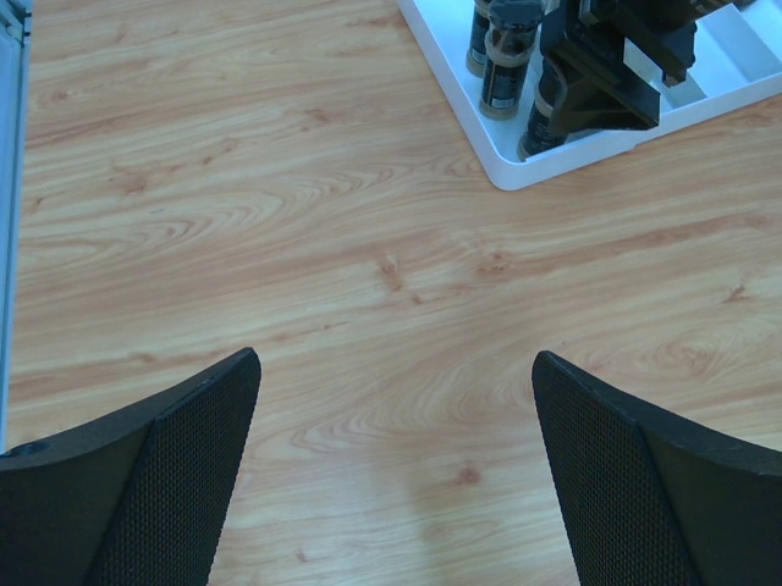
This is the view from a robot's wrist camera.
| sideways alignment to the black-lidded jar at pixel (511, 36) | 3.3in right |
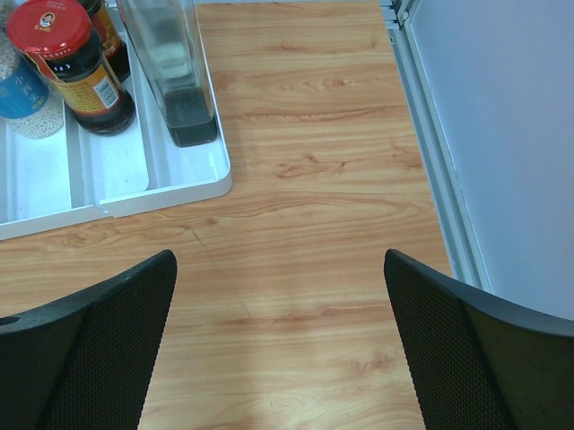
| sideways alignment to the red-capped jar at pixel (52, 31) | 7.6in left |
